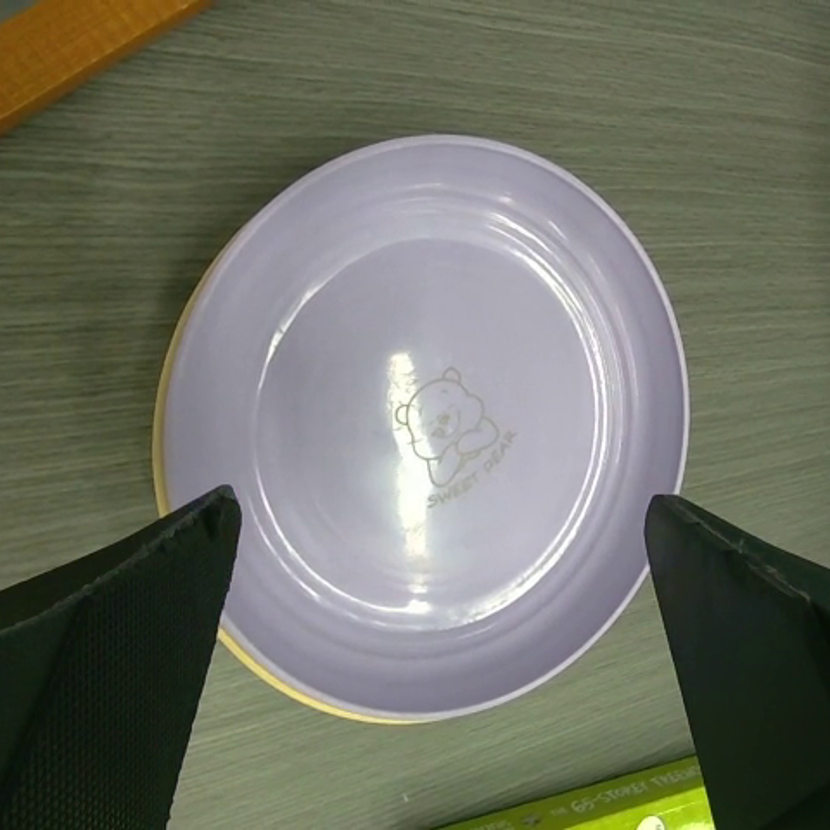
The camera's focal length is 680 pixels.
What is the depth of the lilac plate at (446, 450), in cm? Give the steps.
Actual span ~ 19.4 cm
Edge pixels: (309, 176), (544, 680)
Span in pixels = sqrt((544 - 309)**2 + (680 - 176)**2) = 556 px
Depth = focal length * actual span / span in pixels = 680 * 19.4 / 556 = 23.7 cm
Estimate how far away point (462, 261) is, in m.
0.246
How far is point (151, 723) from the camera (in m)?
0.105
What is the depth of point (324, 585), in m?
0.228
